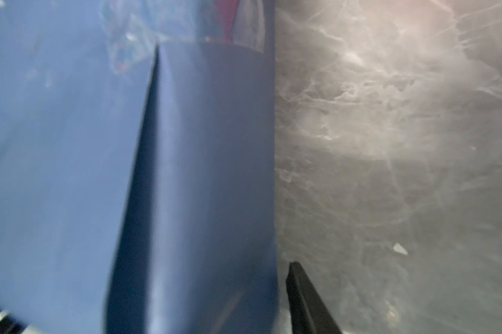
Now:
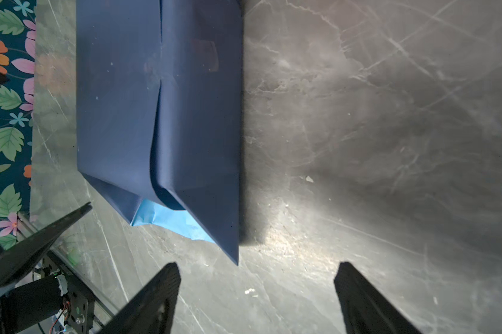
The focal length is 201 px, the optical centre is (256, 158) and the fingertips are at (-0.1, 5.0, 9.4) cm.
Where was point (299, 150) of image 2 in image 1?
[381, 200]
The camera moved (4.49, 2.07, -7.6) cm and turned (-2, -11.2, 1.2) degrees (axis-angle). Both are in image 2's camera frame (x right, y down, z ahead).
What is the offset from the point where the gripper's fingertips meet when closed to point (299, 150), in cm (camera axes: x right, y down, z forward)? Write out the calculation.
Match in image 1: (381, 200)
Lens distortion: small
Without the rotation = (381, 200) rotated by (2, 11.2, -1.2) degrees = (444, 195)
Parallax in x = 444 - 299 = 145 px
Pixels from centre = 444 - 256 = 188 px
Depth = (focal length * move right - pixels from centre * move ahead) / parallax = (201 * 4.49 - 188 * (-7.6)) / 145 = (902.49 - (-1428.8)) / 145 = 2331.29 / 145 = 16.1 cm
Right of the camera = (x - centre x) * depth / focal length = (299 - 256) * 16.1 / 201 = 3.4 cm
Down from the camera = (y - centre y) * depth / focal length = (150 - 158) * 16.1 / 201 = -0.6 cm
Offset = (right, down, depth) - fingertips = (3.4, -0.6, 16.1) - (-0.1, 5.0, 9.4) = (3.5, -5.6, 6.7) cm
Between the fingers? no
